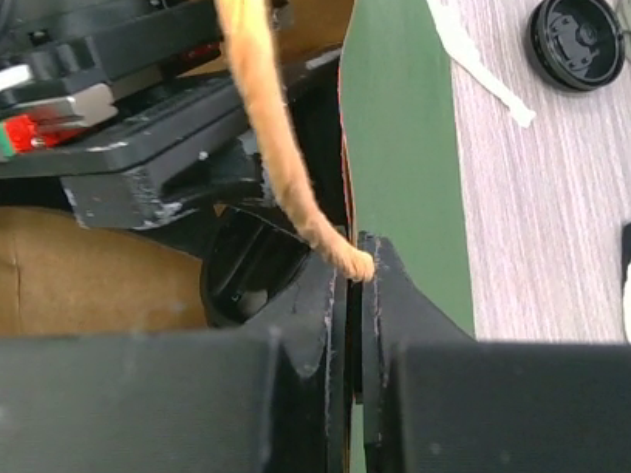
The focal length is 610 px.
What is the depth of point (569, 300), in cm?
47.7
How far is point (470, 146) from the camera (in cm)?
48.3
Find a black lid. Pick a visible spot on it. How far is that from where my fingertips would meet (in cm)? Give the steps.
Where the fingertips would meet: at (358, 250), depth ≈ 14.9 cm
Black lid: at (576, 50), depth ≈ 52.4 cm
Forward = object depth - fingertip depth = 52.4 - 14.9 = 37.5 cm
Right of the fingertips ≈ 18.1 cm
Down from the fingertips ≈ -12.8 cm
Distance = √(forward² + right² + down²) = √(37.5² + 18.1² + (-12.8)²) = 43.6 cm
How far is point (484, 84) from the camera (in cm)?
50.0
